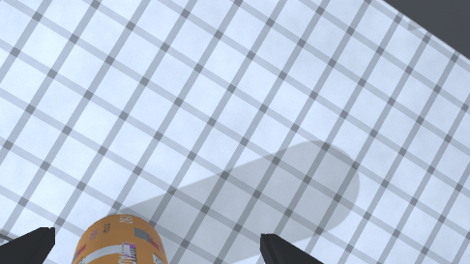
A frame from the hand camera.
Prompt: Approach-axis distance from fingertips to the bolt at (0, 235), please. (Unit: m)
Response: roughly 0.164 m

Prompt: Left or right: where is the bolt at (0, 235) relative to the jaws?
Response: left

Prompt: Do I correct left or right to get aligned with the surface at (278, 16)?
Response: right

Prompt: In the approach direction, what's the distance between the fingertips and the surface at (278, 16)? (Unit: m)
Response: roughly 0.213 m

